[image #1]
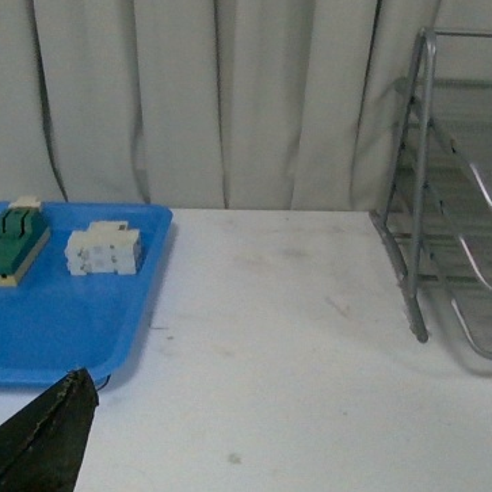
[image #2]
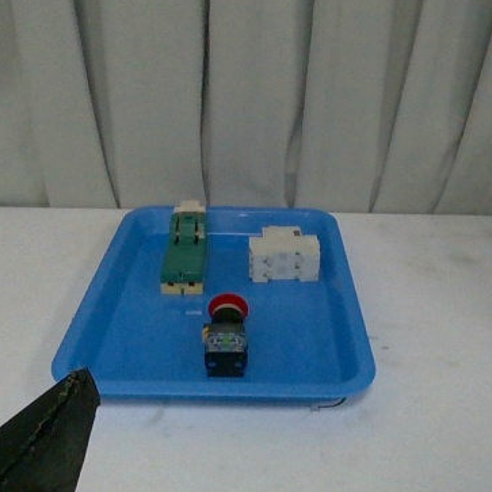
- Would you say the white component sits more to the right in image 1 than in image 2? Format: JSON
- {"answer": "no"}
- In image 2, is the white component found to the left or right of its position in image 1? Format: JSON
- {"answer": "right"}
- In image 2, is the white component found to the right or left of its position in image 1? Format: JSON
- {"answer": "right"}
